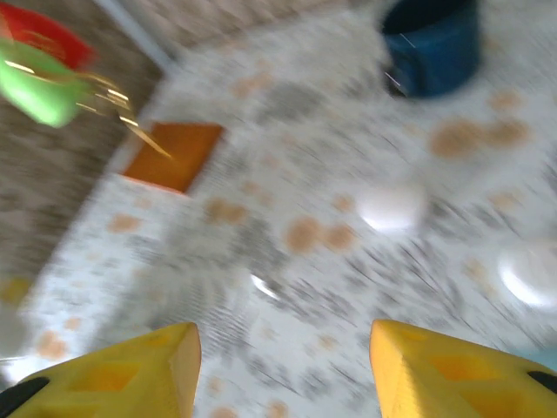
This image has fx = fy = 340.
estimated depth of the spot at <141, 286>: 17.8 inches.
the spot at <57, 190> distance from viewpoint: 27.1 inches.
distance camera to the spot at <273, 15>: 24.7 inches.
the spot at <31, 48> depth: 17.0 inches.
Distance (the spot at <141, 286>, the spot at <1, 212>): 15.2 inches.
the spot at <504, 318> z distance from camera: 9.1 inches.
